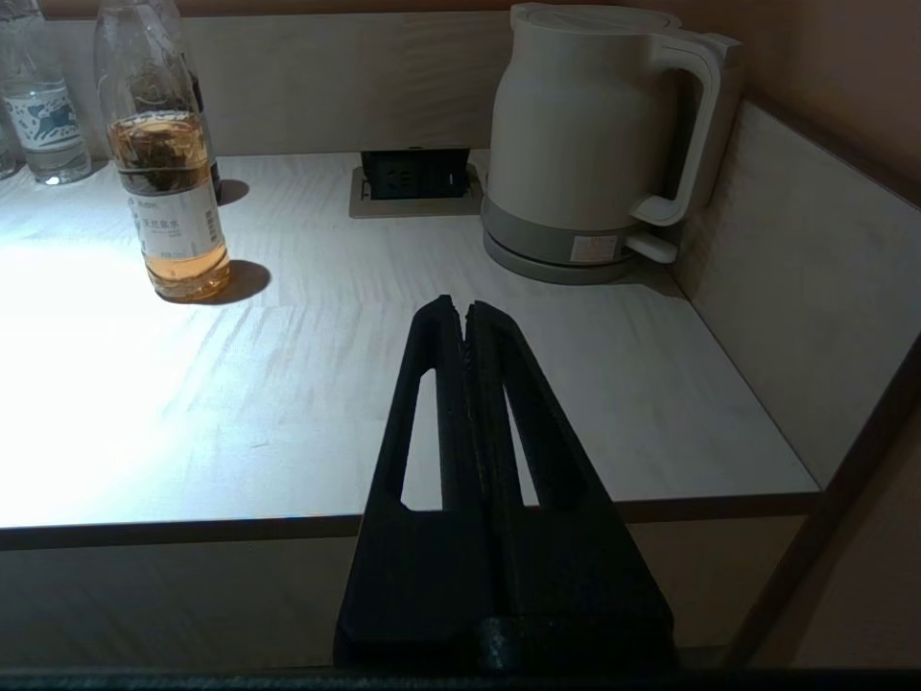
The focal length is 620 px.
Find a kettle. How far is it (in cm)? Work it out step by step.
Pixel: (584, 102)
Opposite edges: (492, 126), (717, 167)
Span in pixels = √((717 − 492)² + (167 − 126)²) = 229 px
Actual span ≈ 16.7 cm
Distance = focal length × actual span / span in pixels = 620 × 16.7 / 229 = 45.2 cm
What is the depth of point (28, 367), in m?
0.425
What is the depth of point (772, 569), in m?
0.369
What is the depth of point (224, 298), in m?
0.493
